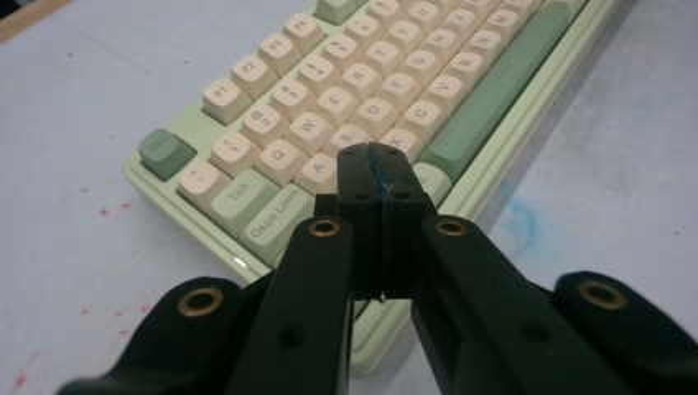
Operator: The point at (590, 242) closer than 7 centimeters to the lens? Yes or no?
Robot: No
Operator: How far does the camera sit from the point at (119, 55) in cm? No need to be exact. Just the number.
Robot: 27
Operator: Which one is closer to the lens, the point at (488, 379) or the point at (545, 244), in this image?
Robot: point at (488, 379)
